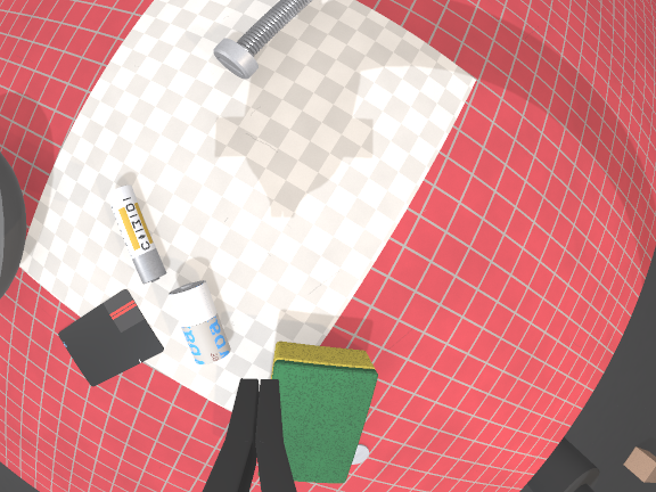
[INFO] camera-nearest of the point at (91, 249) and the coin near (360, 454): The point at (91, 249).
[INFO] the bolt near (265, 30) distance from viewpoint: 0.18 m.
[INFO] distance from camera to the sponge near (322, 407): 0.20 m.
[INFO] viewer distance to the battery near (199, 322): 0.19 m.
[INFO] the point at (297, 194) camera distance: 0.21 m.
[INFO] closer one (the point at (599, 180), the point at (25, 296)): The point at (25, 296).
